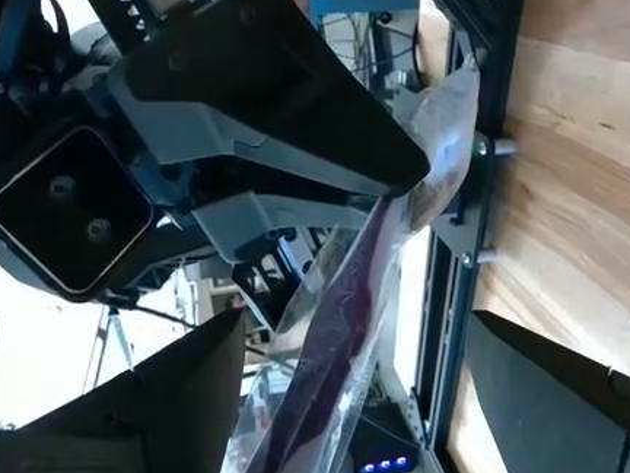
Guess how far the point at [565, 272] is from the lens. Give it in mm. Approximately 337 mm
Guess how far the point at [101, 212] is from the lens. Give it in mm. Approximately 163 mm
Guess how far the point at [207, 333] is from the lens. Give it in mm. Approximately 87 mm
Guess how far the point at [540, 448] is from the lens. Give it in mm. Approximately 74 mm
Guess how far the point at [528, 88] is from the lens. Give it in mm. Approximately 348 mm
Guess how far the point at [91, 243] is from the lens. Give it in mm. Approximately 161 mm
